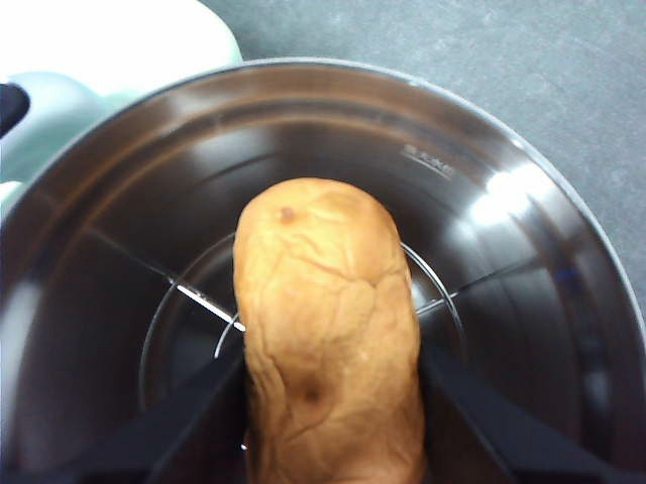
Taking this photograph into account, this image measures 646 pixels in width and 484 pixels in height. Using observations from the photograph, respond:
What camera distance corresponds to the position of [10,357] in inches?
4.24

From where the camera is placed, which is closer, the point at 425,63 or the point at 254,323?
the point at 254,323

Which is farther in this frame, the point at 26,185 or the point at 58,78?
the point at 58,78

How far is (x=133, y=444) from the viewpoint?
73 mm

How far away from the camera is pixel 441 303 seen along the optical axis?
0.154 m

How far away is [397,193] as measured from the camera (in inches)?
5.45

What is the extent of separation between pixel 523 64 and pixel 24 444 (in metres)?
0.306

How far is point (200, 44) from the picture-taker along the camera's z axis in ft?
0.592

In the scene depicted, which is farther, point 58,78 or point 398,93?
point 58,78

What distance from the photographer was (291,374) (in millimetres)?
102

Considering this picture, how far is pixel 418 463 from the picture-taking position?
0.336ft

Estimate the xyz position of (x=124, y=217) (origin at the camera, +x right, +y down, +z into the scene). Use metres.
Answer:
(-0.058, -0.006, 0.128)

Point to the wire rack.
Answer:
(433, 291)

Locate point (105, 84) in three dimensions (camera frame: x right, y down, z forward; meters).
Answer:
(-0.085, -0.059, 0.173)

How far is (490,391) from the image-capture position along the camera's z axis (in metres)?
0.089

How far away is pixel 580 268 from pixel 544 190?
0.069 ft

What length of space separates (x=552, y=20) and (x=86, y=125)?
28.6 centimetres

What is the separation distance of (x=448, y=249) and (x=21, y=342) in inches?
4.63
